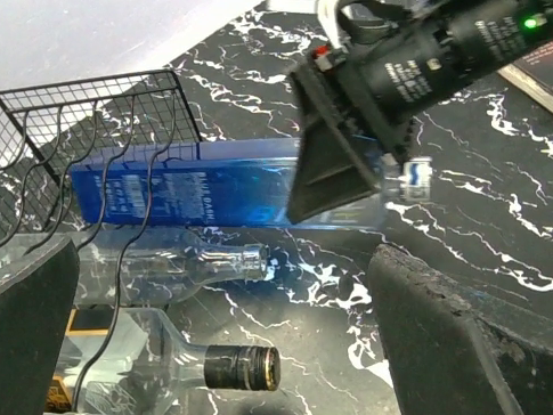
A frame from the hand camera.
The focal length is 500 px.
Operator: Left or right: which direction should I push the wine bottle seen at <149, 365> to close its gap with the photo's centre line?
Robot: Right.
Operator: The wine bottle seen at <149, 365> is not as close as the dark bottle cap seen at <241, 367> to which side edge of the photo, right or left?
Robot: Right.
